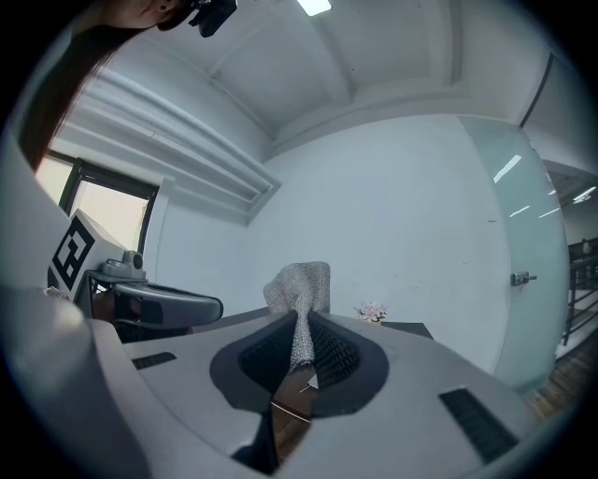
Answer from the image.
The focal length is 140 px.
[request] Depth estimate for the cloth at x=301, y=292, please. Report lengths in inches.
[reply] 5 inches
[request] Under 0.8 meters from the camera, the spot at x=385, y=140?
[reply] nope
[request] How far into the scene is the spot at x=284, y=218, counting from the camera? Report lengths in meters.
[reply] 1.51 meters
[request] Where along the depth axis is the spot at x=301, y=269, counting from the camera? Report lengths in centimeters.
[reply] 14 centimeters
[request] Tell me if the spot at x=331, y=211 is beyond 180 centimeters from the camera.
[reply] nope
